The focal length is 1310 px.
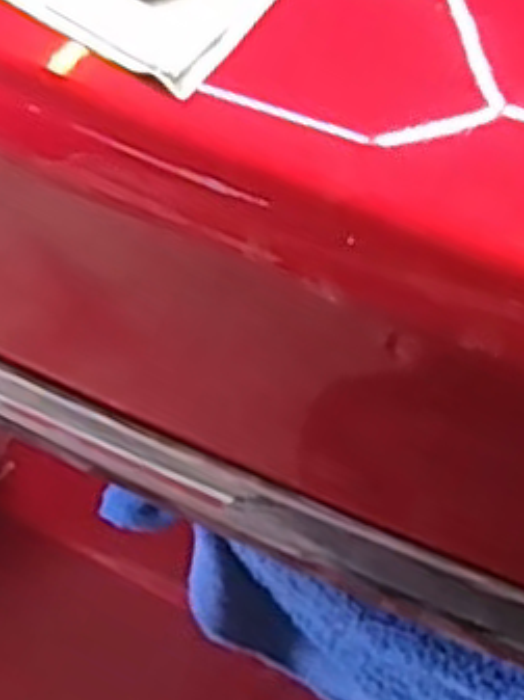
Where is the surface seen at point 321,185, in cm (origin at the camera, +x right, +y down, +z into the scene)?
(1.5, -4.3, 33.6)

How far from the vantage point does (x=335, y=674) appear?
2.058 feet

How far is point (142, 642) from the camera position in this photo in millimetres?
766

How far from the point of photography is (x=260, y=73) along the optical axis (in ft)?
1.14

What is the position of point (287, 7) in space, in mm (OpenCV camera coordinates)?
(7, -95, 354)

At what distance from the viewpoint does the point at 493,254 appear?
32.5 cm

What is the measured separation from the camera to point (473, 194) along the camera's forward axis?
328 mm

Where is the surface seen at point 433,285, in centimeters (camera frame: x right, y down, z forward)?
(4.4, -1.7, 33.1)

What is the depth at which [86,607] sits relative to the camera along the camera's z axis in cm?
77.1

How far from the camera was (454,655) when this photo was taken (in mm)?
570

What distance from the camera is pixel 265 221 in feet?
1.11

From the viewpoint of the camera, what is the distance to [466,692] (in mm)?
579
